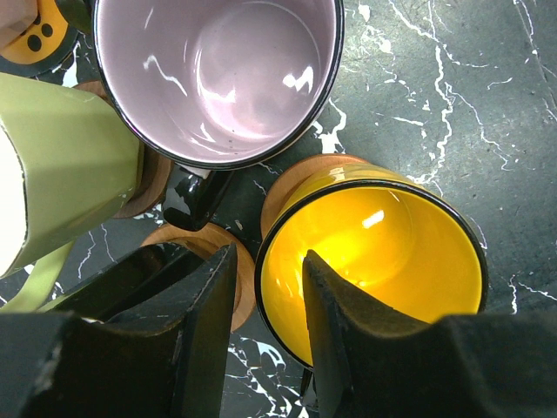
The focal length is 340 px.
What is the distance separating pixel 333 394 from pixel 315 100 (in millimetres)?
88

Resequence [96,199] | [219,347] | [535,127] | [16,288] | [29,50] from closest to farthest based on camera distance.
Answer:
[219,347] < [96,199] < [535,127] < [29,50] < [16,288]

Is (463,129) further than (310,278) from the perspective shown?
Yes

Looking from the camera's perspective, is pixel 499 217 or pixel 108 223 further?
pixel 108 223

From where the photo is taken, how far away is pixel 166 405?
0.210ft

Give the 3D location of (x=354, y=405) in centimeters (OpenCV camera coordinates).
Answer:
(1.6, 3.7, 6.4)

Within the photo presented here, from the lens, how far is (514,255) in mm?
213

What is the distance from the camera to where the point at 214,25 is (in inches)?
7.67

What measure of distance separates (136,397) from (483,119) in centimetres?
21.9

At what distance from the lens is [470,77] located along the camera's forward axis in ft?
0.628

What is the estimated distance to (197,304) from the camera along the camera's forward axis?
0.273 feet

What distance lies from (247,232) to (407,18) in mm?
158

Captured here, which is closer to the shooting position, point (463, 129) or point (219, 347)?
point (219, 347)

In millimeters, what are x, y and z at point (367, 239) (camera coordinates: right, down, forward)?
(58, 17, 206)

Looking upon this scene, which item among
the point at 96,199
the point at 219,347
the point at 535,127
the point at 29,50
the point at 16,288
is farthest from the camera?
the point at 16,288

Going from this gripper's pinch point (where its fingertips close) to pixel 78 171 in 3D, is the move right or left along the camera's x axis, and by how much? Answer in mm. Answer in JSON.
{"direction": "left", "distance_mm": 76}

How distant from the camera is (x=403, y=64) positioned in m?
0.194

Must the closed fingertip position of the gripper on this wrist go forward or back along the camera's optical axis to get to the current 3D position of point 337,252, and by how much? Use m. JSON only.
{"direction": "forward", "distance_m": 0.060}

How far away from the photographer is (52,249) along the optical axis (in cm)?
14.1

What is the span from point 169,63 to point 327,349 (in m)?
0.145

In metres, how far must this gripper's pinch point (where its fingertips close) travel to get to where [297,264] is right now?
0.052

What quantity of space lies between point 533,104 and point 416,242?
10.3 cm

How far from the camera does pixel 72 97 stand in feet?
0.503

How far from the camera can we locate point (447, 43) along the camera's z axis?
18.9cm

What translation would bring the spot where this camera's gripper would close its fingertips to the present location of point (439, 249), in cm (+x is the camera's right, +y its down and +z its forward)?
(8.1, -0.1, 1.0)

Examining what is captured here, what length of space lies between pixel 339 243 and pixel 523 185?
115 millimetres

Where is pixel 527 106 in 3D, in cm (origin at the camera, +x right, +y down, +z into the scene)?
(14.6, -6.0, 19.2)
